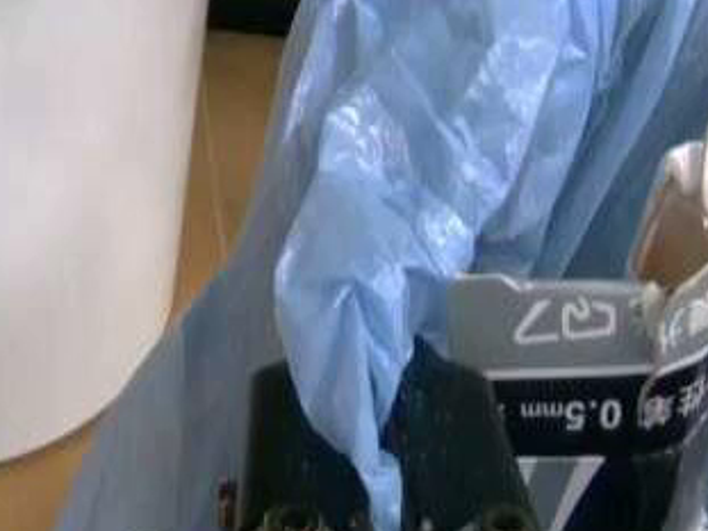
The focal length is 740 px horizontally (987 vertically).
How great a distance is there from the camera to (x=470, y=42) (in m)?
0.126

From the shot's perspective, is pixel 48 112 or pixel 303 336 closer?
pixel 303 336

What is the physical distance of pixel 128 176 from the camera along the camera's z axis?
433mm

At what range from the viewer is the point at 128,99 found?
0.407 m

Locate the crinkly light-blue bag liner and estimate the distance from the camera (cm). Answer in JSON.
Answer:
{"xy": [486, 92], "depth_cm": 12.5}

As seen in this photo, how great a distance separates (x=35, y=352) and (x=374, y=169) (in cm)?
38.2

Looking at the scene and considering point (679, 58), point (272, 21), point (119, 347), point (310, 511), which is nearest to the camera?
point (310, 511)

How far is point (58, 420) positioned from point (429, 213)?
0.429m

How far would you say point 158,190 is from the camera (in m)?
0.477

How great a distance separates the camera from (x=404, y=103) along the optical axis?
0.399 ft

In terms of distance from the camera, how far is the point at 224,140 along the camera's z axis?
0.773 metres

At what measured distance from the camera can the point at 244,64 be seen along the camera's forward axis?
875 millimetres

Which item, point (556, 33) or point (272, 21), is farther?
point (272, 21)

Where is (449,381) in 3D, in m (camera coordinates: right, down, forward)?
(0.014, 0.013, 0.113)

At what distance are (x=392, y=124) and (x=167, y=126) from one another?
36.5 centimetres

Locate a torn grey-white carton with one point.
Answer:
(663, 356)

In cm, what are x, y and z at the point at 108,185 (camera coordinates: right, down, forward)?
(-14.3, -3.5, 42.0)

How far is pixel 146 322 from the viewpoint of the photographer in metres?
0.528
